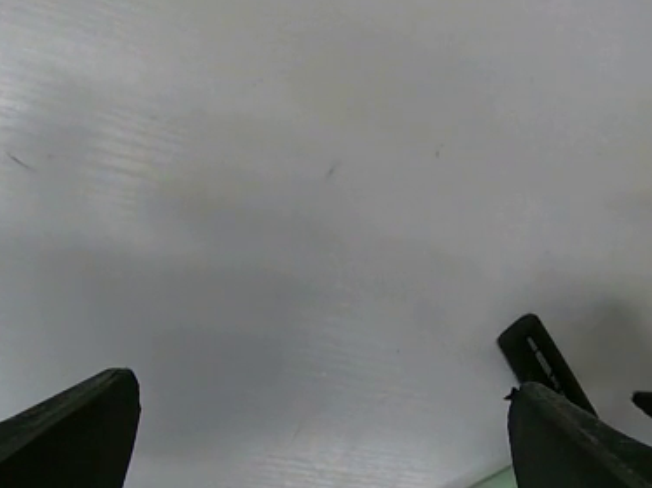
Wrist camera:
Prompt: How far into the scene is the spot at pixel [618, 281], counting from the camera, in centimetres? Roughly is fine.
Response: approx. 35 centimetres

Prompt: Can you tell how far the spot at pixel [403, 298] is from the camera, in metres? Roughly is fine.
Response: approx. 0.31 metres

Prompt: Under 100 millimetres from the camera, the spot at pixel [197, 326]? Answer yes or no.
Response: no

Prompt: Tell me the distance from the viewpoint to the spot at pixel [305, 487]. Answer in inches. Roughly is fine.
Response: approx. 12 inches

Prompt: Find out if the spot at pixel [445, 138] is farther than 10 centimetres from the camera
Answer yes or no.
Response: yes

